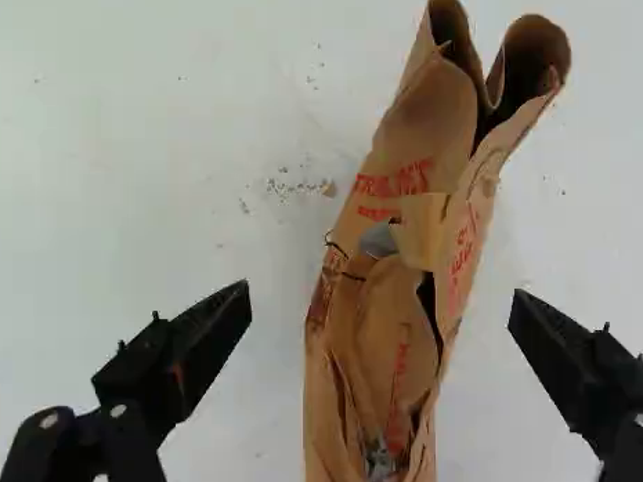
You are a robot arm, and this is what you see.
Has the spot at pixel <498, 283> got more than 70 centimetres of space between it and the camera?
No.
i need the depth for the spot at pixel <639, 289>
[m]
Roughly 0.406 metres.
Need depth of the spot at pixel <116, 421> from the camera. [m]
Roughly 0.114 metres.
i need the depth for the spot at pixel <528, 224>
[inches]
Roughly 16.9 inches.
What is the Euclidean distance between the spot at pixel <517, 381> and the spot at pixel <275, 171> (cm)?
Roughly 46.1 centimetres.
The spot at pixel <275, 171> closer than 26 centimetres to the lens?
No.
